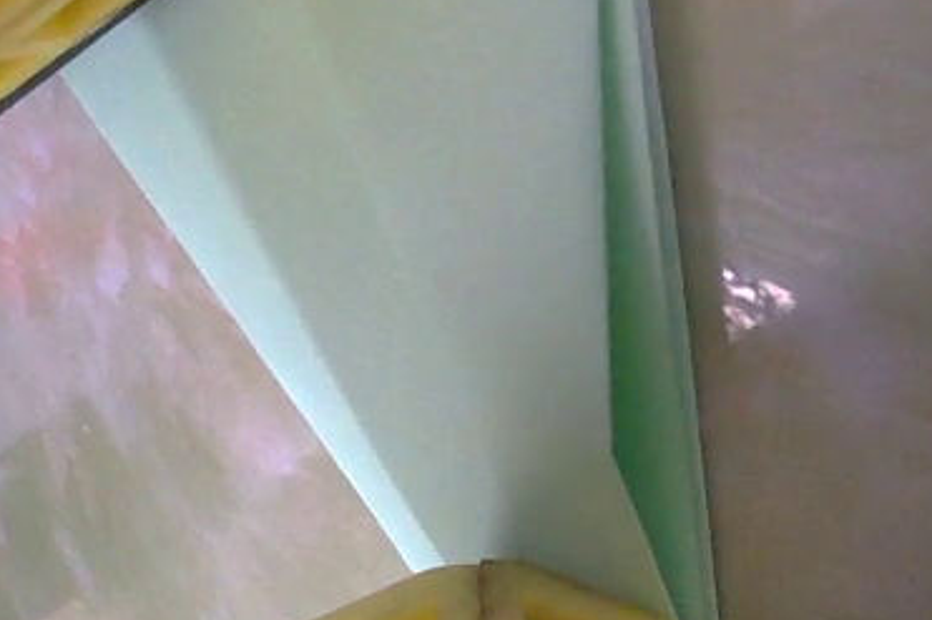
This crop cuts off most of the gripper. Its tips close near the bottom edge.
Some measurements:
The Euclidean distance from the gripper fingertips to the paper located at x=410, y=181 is 4.2 centimetres.
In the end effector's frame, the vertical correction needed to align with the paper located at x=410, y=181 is 3.8 centimetres up.
